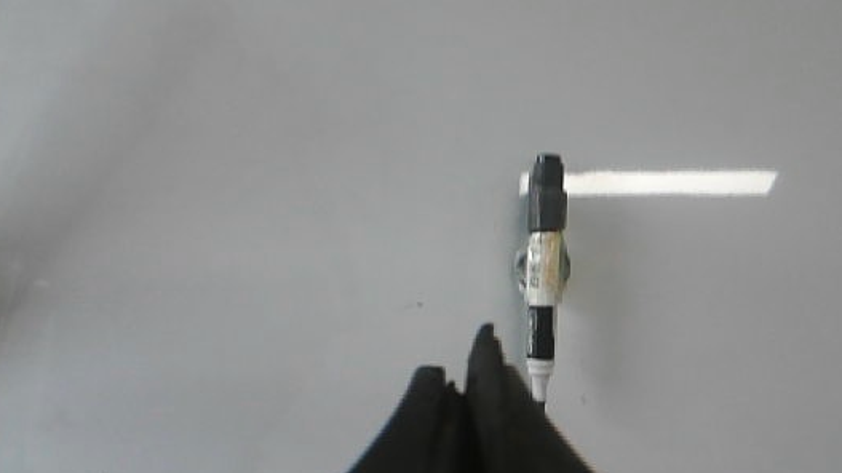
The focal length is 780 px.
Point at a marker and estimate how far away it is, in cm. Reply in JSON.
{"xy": [548, 266], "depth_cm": 39.8}
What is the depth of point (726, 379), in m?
0.423
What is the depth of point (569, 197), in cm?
42.4
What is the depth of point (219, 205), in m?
0.428
